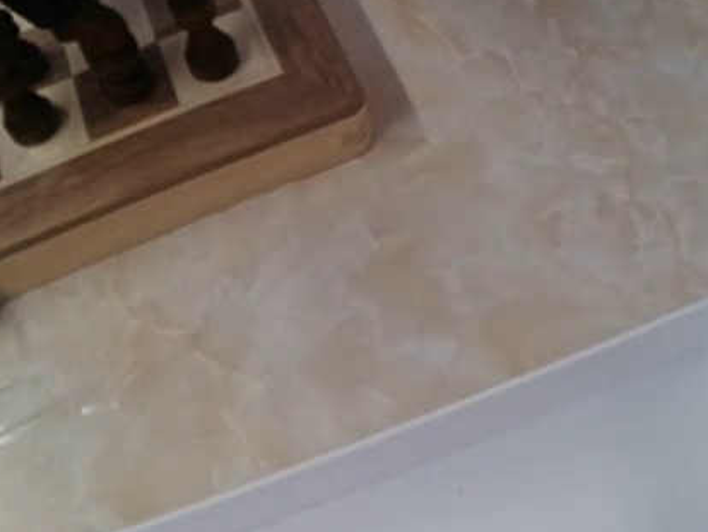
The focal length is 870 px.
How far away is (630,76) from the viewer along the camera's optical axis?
0.943 feet

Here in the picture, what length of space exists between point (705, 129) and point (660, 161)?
0.021 m

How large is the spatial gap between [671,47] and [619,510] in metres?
0.163

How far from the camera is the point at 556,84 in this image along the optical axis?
0.947ft

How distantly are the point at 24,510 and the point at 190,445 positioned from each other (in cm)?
5.4

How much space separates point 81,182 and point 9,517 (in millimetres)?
103

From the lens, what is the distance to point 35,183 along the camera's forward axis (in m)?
0.263

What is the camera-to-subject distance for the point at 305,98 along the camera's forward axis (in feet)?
0.871

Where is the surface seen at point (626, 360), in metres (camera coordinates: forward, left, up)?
(0.220, -0.071, -0.024)

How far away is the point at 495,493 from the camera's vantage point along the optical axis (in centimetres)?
23.0

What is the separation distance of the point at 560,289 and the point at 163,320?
0.121m

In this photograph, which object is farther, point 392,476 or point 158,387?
point 158,387

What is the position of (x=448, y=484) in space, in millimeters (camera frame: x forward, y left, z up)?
(232, -26, -59)

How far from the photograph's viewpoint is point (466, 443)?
23.5cm

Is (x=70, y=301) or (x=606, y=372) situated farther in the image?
(x=70, y=301)

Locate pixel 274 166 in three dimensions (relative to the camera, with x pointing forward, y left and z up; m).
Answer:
(0.271, 0.025, 0.031)

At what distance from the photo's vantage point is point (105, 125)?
0.270m

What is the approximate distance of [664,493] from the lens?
0.224 m

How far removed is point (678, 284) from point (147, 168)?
16.4cm

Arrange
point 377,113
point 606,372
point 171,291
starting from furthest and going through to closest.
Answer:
1. point 377,113
2. point 171,291
3. point 606,372

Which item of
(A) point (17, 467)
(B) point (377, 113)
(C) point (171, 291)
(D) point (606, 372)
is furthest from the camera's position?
(B) point (377, 113)

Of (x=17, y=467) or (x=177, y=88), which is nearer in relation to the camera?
(x=17, y=467)

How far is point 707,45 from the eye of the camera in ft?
0.952
